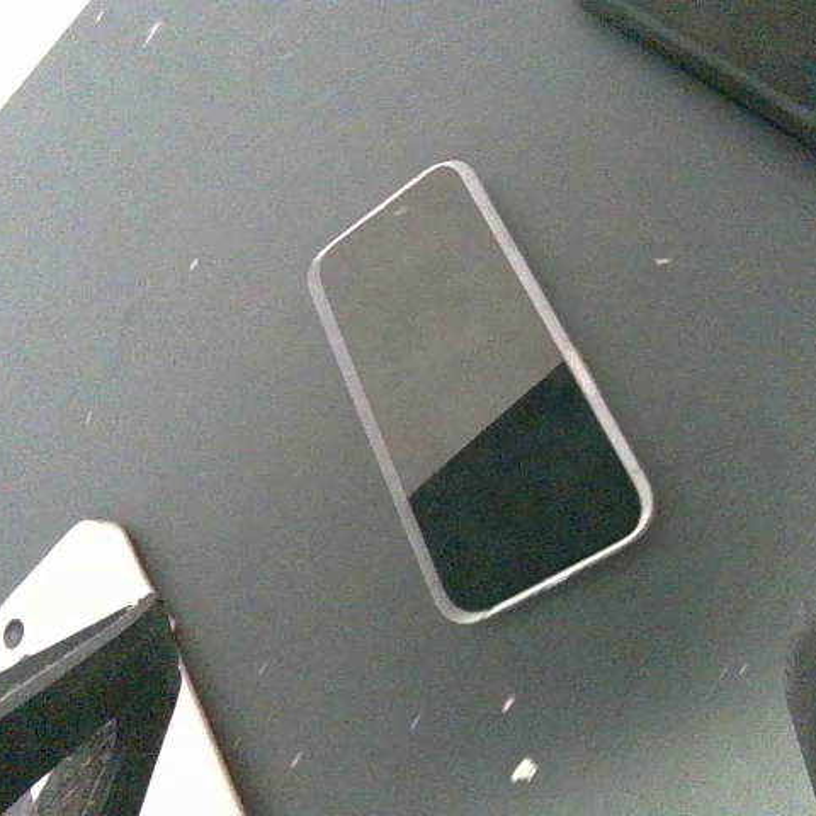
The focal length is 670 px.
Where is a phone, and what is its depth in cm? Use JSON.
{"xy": [517, 483], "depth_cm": 20.3}
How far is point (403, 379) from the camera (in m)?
0.233
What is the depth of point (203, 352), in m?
0.281
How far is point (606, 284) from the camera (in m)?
0.210
